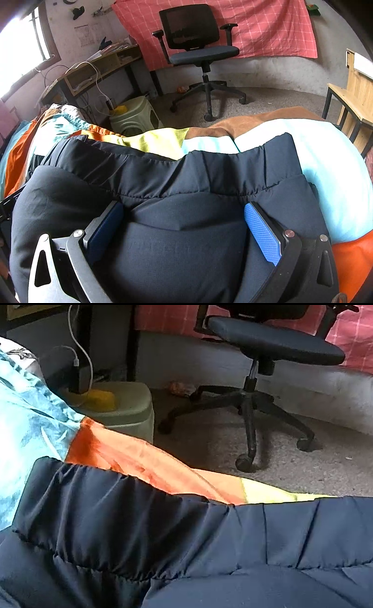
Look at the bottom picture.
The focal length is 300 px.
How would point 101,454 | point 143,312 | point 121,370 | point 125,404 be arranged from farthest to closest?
point 121,370 → point 143,312 → point 125,404 → point 101,454

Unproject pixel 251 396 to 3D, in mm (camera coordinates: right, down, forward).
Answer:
(264, -259, 1250)

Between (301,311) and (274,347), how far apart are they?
0.480 m

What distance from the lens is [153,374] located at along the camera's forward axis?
1.601 metres

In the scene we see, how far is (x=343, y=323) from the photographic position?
1271 mm

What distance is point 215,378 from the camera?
5.092 feet

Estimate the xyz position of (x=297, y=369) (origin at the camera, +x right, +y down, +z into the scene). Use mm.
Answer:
(550, -481, 1482)

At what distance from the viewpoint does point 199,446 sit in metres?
1.225

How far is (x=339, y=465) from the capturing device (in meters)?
1.251

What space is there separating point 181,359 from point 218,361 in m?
0.187

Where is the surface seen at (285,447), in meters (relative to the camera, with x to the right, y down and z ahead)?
(0.437, -0.047, 1.302)

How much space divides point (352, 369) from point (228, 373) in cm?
66.1

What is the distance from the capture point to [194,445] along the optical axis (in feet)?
4.006

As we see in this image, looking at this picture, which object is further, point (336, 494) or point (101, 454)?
point (336, 494)

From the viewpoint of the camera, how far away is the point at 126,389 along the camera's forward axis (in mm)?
803

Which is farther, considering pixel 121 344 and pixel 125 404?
pixel 121 344

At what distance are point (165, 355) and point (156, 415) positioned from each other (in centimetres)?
36.8

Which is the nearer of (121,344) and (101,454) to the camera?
(101,454)

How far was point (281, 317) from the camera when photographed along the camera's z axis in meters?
1.232

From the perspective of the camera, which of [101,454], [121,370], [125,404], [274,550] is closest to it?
[274,550]

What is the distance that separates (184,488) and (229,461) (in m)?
0.905

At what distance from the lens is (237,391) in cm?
127.9

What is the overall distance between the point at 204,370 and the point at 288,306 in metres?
0.539
